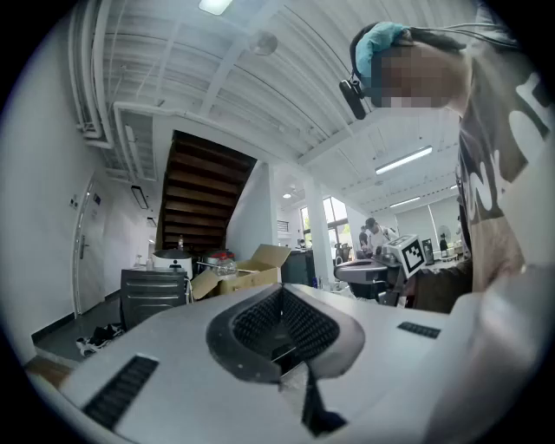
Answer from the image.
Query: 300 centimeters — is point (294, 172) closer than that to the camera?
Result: Yes.
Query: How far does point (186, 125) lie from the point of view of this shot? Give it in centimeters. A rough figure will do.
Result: About 110 centimeters.
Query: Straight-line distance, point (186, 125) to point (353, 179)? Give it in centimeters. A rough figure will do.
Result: About 356 centimeters.
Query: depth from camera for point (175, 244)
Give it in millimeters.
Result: About 2294 millimeters.
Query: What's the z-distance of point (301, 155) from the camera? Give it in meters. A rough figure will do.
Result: About 2.21 meters.
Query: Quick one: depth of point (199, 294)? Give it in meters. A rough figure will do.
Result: About 0.85 meters.
